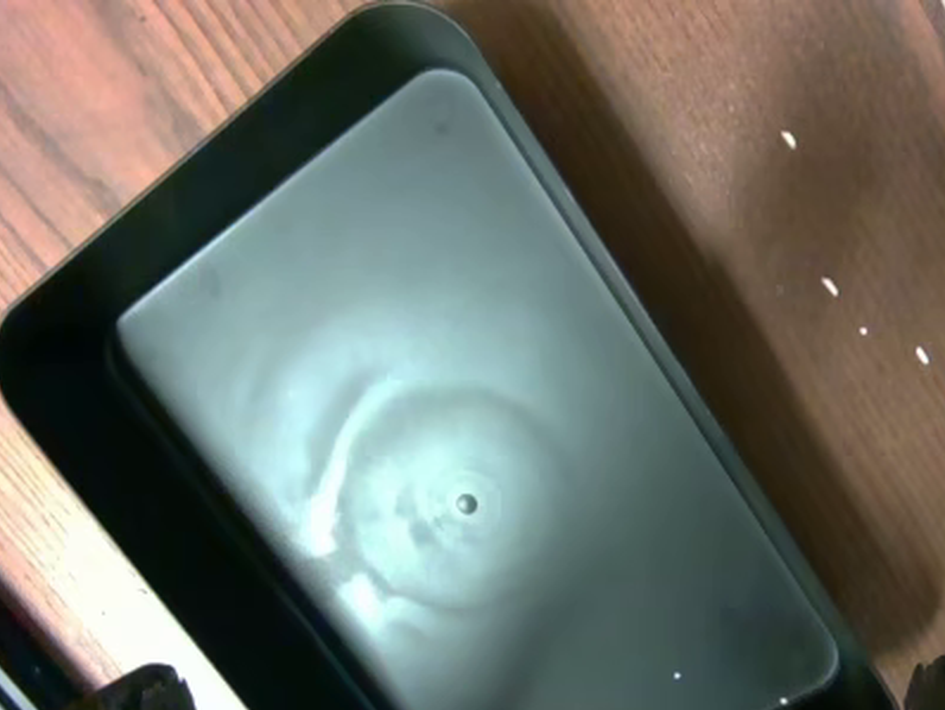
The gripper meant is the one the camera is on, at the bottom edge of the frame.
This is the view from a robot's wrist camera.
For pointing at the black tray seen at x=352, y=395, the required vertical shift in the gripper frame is down.
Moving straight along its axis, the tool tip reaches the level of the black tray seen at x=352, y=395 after 17.7 centimeters.
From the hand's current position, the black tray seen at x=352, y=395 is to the left.
